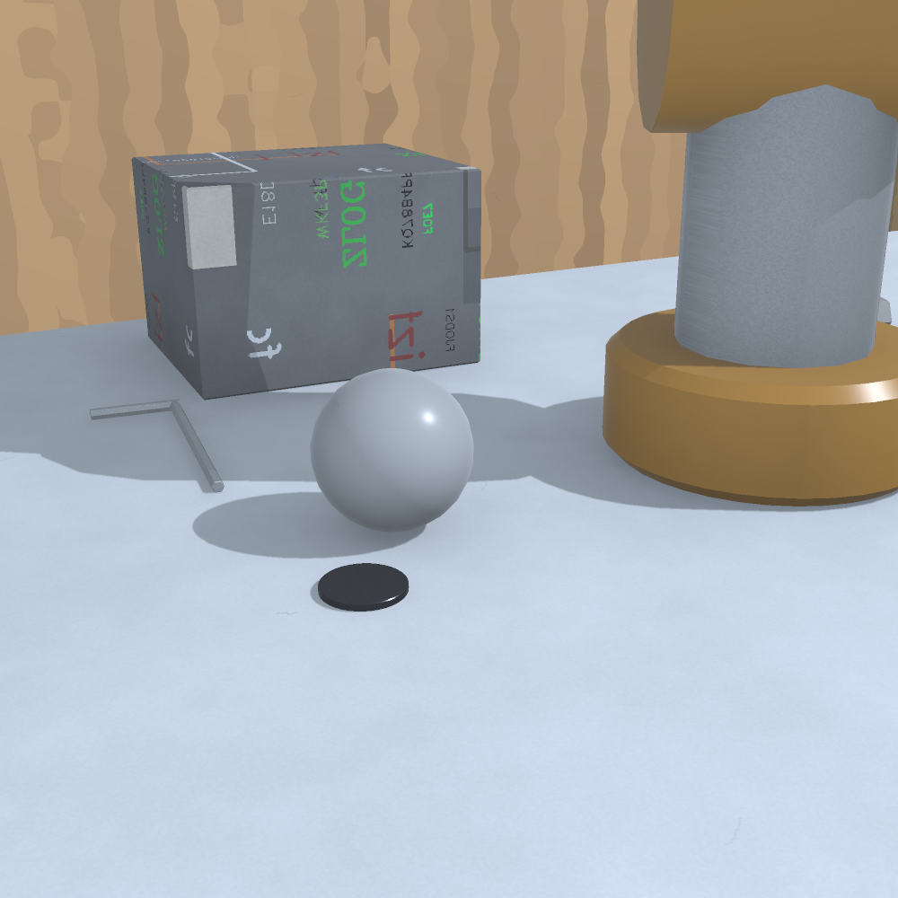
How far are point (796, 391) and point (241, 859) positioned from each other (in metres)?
0.20

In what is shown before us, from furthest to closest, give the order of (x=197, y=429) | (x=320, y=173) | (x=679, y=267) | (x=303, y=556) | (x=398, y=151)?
1. (x=398, y=151)
2. (x=320, y=173)
3. (x=197, y=429)
4. (x=679, y=267)
5. (x=303, y=556)

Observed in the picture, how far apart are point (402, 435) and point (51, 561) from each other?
0.10m

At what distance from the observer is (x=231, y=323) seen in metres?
0.42

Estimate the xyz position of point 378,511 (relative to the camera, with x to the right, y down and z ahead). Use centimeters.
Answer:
(-1.8, 1.6, 30.1)

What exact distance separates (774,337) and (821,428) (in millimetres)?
31

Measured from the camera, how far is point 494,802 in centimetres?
21.2

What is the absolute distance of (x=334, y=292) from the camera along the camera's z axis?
0.43 m

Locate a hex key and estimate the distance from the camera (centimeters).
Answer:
[182,424], 39.0 centimeters

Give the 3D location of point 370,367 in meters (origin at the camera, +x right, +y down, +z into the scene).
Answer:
(-0.029, -0.030, 0.446)

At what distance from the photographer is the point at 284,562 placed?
0.30 m

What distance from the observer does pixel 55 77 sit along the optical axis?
0.80 meters

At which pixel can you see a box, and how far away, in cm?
(308,264), 42.3 cm

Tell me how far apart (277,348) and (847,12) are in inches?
8.62

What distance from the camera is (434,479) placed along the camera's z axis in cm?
29.9

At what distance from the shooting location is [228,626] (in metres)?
0.27

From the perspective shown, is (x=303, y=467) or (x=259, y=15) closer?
(x=303, y=467)

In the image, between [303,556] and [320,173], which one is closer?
[303,556]

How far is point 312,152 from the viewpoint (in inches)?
19.18
